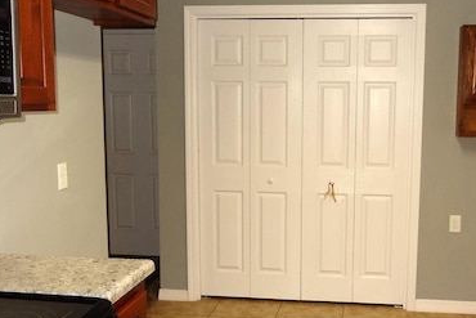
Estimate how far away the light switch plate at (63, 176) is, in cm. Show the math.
Edge pixels: (62, 162), (63, 190)
True size ≈ 12.4 cm
Size in the image = √((63 - 62)² + (190 - 162)²) = 28 px
Focal length ≈ 550 px
Depth = focal length × true size / size in the image = 550 × 12.4 / 28 = 243.6 cm
